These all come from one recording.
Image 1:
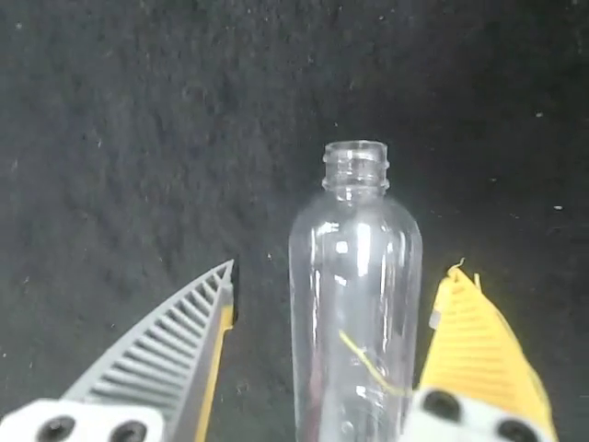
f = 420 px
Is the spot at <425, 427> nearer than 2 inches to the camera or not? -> No.
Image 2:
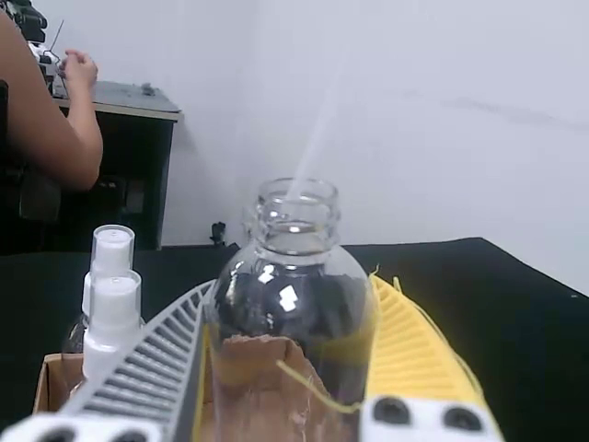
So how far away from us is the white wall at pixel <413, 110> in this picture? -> 37.8 inches.
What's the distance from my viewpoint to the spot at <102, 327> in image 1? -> 7.3 inches.
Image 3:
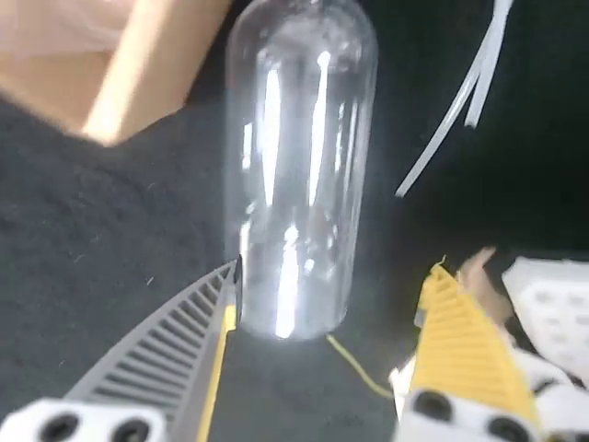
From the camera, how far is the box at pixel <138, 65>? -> 3.8 inches.
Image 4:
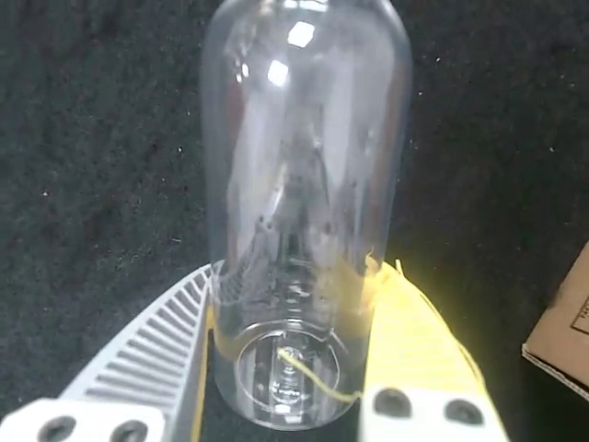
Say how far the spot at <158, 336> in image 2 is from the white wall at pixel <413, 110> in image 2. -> 37.7 inches.
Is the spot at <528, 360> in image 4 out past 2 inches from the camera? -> Yes.
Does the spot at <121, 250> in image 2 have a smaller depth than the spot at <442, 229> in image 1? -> No.
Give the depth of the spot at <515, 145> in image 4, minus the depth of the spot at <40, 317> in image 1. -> -1.8 inches.
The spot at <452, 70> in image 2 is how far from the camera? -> 34.2 inches.
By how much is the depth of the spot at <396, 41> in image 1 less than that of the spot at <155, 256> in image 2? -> 13.2 inches.
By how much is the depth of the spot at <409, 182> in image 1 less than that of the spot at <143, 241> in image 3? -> 1.2 inches.
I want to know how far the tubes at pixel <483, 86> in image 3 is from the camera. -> 5.4 inches.
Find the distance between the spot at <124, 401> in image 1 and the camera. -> 3.1 inches.
